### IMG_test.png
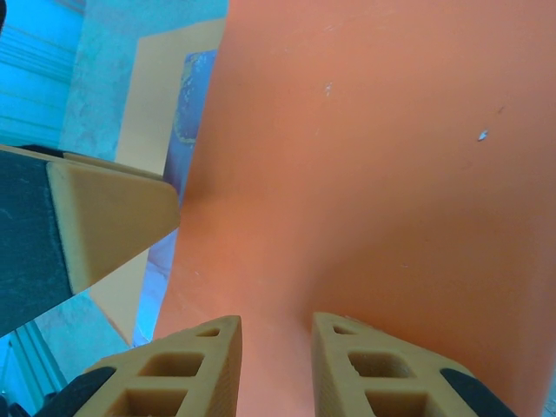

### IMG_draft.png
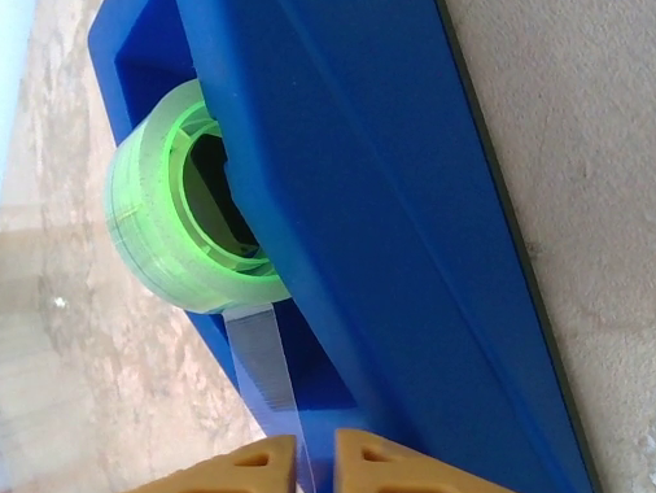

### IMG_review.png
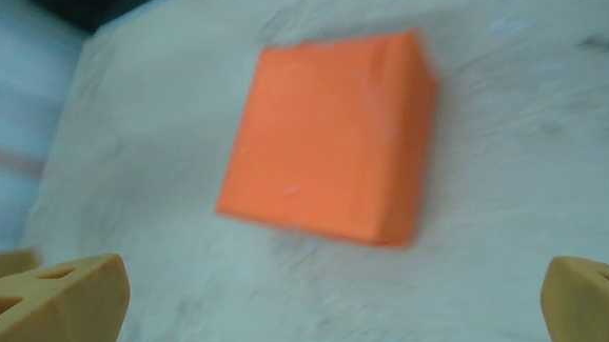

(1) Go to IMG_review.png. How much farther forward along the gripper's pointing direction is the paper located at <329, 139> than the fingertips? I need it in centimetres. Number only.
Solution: 19.5
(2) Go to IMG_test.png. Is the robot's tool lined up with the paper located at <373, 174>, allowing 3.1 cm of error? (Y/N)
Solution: N
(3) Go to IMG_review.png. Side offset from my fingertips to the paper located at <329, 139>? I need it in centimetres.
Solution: left: 0.5
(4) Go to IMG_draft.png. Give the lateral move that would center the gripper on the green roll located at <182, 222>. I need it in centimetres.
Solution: left: 2.3
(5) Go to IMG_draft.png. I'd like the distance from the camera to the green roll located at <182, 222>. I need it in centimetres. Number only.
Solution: 8.6
